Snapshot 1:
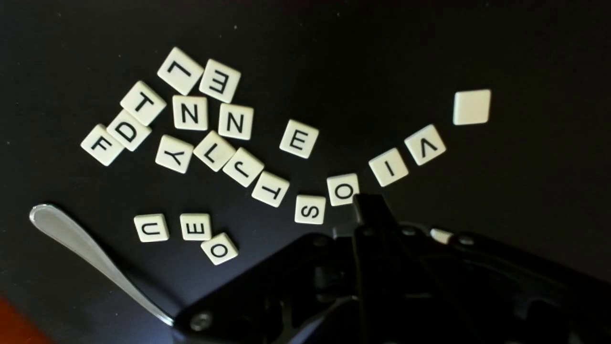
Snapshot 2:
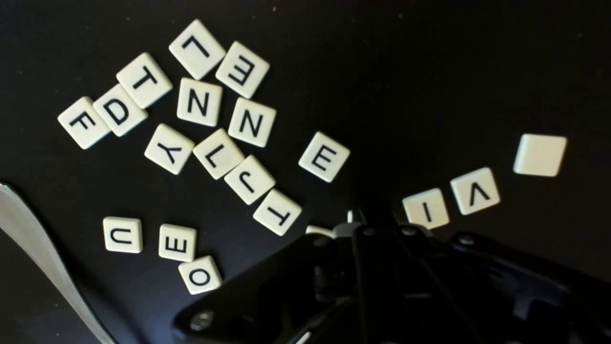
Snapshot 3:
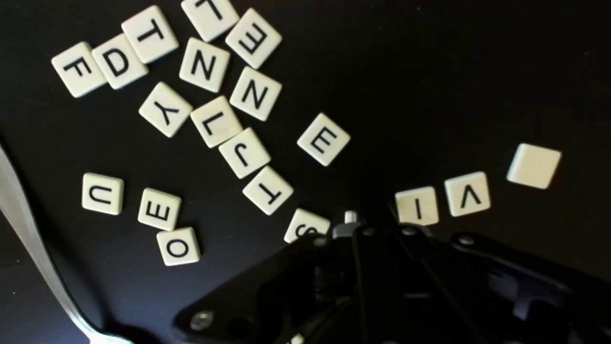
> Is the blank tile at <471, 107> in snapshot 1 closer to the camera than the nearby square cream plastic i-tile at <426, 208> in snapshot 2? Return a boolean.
False
